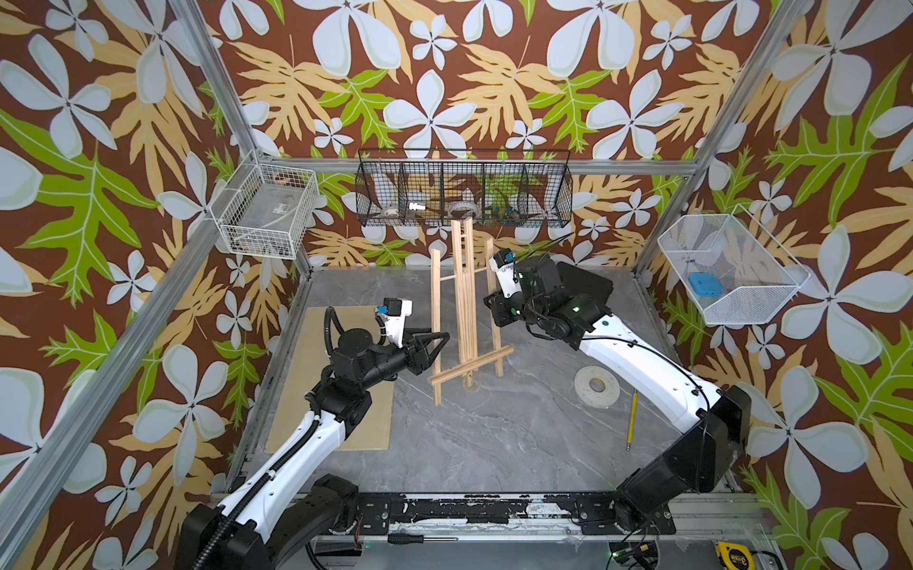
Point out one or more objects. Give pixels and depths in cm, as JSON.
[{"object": "white tape roll in basket", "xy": [463, 208], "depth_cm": 100.0}, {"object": "blue sponge", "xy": [706, 285], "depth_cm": 82.9}, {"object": "black wire basket", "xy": [403, 187], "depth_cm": 98.3}]
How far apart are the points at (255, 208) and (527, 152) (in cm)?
71.7
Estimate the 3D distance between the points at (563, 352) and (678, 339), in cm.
36.8
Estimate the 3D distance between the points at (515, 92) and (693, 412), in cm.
75.7
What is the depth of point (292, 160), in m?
0.949
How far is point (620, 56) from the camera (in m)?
0.763
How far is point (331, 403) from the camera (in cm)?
57.3
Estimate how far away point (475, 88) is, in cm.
81.2
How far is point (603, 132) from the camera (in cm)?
89.6
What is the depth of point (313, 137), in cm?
90.1
